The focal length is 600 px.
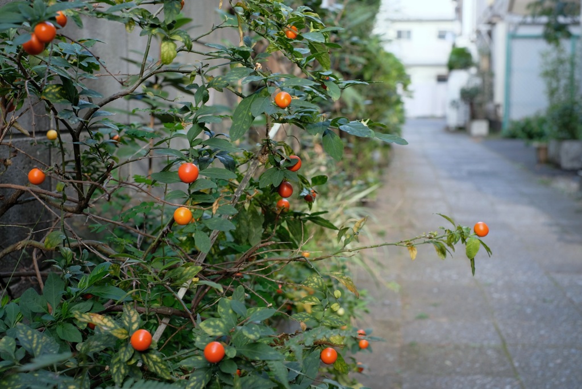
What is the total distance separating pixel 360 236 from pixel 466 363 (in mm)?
1896

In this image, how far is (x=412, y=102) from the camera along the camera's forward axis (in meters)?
33.4

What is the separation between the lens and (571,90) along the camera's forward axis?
11.6 meters

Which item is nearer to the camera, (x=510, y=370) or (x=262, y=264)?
(x=262, y=264)

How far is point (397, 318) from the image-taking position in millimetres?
4086

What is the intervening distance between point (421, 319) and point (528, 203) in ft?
15.0

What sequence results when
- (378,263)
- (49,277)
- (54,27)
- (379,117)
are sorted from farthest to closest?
1. (379,117)
2. (378,263)
3. (49,277)
4. (54,27)

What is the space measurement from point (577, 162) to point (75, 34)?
32.4 ft

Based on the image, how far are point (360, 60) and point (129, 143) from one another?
130 inches

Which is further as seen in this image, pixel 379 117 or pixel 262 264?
pixel 379 117

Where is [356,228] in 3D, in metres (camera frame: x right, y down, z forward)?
(0.18, 0.09, 1.61)

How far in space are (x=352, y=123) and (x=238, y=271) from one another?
0.48m

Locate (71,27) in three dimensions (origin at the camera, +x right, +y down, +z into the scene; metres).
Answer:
(-0.92, -0.71, 2.52)

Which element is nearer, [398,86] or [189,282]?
[189,282]

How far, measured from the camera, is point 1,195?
5.59ft

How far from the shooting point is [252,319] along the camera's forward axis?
1.12m

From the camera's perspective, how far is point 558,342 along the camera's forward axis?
369 cm

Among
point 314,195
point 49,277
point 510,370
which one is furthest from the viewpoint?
point 510,370

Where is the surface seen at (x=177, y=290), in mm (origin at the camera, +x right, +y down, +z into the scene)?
(-313, 264, 1650)

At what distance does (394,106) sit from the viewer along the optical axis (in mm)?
8602

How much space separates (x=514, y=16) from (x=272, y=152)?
16.3 meters

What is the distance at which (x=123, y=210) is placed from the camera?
2.60m

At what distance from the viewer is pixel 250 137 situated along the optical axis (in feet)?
15.4
